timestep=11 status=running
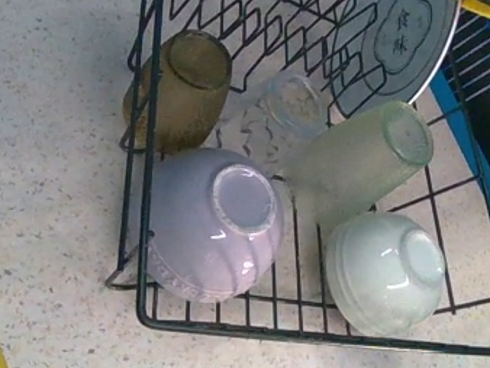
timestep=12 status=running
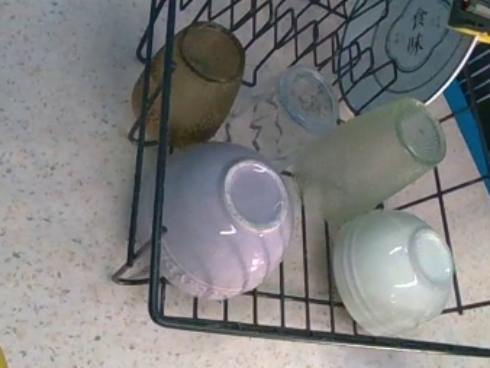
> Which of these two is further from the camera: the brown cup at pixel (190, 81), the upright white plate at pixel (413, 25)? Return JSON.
{"result": "upright white plate"}
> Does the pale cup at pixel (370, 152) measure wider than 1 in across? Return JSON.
{"result": true}
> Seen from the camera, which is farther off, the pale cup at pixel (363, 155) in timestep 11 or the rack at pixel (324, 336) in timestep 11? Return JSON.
{"result": "pale cup"}
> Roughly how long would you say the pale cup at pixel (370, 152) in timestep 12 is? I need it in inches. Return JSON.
{"result_in": 4.9}
